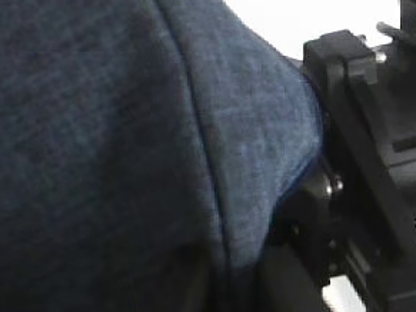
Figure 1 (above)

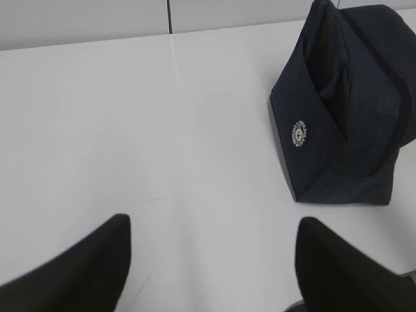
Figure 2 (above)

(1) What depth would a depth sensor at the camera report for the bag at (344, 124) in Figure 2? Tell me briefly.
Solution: The depth is 32.8 centimeters.
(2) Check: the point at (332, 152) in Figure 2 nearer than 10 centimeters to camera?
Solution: No.
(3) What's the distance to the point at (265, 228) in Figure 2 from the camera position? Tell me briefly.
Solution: Its depth is about 39.2 centimeters.
